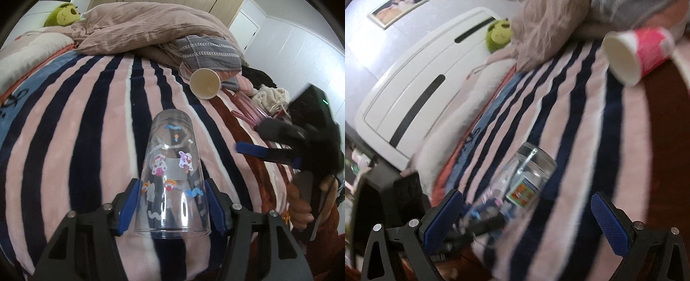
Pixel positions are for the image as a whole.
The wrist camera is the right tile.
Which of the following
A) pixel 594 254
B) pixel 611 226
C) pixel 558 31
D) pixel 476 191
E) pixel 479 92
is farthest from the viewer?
pixel 479 92

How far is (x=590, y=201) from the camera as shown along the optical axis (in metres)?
0.13

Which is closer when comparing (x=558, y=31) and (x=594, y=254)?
(x=594, y=254)

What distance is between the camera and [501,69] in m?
0.60

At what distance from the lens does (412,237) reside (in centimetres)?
5.3

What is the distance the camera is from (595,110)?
0.20m

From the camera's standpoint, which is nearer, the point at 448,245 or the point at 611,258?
the point at 611,258

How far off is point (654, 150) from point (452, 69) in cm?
107.1

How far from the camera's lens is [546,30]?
387mm

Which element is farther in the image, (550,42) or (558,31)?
(550,42)

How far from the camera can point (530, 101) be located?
352 mm

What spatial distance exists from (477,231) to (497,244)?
0.200 ft

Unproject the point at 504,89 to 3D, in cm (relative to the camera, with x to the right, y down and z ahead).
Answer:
(-4.9, -19.0, 55.2)

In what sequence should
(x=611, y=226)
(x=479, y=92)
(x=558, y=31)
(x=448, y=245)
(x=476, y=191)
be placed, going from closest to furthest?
(x=611, y=226) < (x=448, y=245) < (x=476, y=191) < (x=558, y=31) < (x=479, y=92)

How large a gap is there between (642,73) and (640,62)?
0.053 ft

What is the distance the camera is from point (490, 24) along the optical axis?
105.3cm

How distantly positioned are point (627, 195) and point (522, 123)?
244 mm

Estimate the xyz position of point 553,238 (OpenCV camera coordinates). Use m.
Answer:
(0.038, 0.106, 0.138)

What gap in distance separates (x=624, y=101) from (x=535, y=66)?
401 mm

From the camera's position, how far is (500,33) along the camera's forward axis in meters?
0.94

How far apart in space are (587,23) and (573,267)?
0.59 meters

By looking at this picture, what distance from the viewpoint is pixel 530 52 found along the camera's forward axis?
47.6 centimetres

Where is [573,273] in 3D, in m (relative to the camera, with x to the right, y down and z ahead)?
(0.052, 0.127, 0.097)
